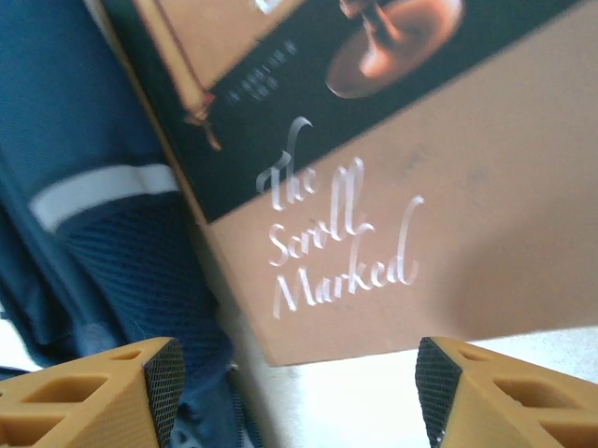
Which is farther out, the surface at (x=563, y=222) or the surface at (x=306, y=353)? The more distant is the surface at (x=306, y=353).
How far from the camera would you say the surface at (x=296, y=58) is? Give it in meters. It's 0.108 meters away.
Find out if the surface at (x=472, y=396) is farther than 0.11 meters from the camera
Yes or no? no
